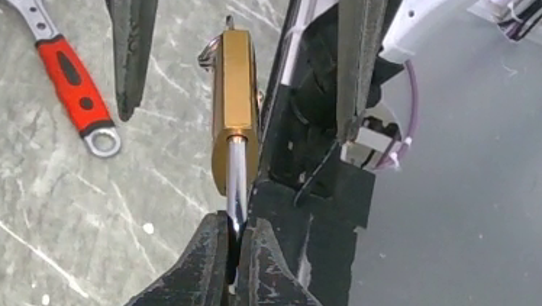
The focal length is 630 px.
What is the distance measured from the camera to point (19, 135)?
1.837 ft

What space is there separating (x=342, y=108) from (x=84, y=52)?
0.487 meters

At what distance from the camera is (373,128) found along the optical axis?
2.237ft

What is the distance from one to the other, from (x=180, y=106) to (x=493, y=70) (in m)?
0.427

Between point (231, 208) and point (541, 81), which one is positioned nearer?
point (231, 208)

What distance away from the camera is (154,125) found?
61.1 cm

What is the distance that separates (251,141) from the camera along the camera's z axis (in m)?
0.154

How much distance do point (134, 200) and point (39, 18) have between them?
0.673 feet

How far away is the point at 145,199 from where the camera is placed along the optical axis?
1.883 ft

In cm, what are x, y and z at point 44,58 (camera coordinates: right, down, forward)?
(-21.4, -8.9, 59.0)

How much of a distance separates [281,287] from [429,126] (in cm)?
66.0

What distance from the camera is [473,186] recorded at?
713mm

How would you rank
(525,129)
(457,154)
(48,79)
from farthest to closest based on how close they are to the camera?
(525,129) → (457,154) → (48,79)

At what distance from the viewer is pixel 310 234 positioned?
2.005 ft

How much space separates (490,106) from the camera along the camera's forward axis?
0.782m

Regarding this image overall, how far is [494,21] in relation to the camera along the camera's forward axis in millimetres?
860

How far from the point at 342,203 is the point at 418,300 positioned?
0.399ft

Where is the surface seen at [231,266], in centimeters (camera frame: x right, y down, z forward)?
(-0.7, 2.1, 11.5)

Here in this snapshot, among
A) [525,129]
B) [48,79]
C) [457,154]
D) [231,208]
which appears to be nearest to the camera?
[231,208]

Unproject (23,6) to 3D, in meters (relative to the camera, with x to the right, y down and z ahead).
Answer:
(-0.240, -0.142, 0.607)

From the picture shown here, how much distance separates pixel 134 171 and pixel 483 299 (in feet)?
1.246

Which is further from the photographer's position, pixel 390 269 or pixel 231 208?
pixel 390 269

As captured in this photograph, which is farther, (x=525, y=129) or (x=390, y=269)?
(x=525, y=129)
